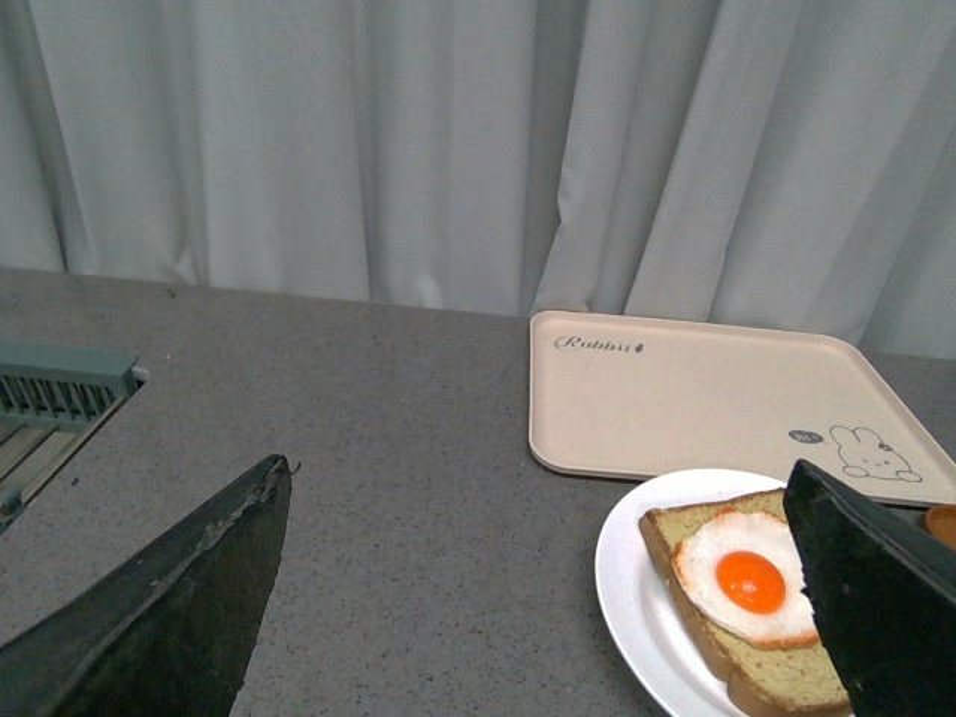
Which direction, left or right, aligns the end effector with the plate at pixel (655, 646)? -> right
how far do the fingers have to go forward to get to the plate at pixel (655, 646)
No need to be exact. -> 144 millimetres
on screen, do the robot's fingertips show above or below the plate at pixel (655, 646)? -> above
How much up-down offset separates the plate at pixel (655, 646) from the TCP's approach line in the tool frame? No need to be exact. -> down: 255 millimetres
